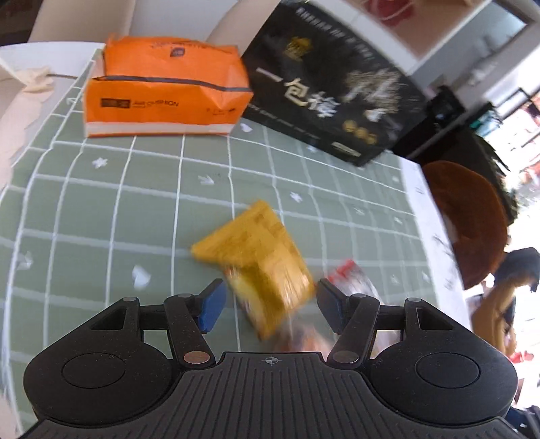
Prompt: How far into the scene is the spot at (204,212), counting from the camera, in cm?
Response: 21.4 centimetres

Prompt: How far into the scene is the orange tissue pack seen at (165,91), counting from the camera, in cm?
Response: 17.8 centimetres

Prompt: How far into the scene is the yellow snack packet seen at (260,260), counting from the camera, in cm?
Response: 18.3 centimetres

Prompt: How far into the scene is the tall black bag seen at (330,98), counting from the camera, in cm?
Response: 27.7 centimetres

Prompt: How far into the scene is the spot at (166,340), counting from the camera, in cm?
Response: 15.0 centimetres

Prompt: How far into the scene is the spot at (370,199), counting from the camera, in cm?
Response: 35.5 centimetres

Prompt: Taking the spot at (118,306) as the closer one, how much farther is the spot at (236,147), in cm?
Response: 18.7 centimetres

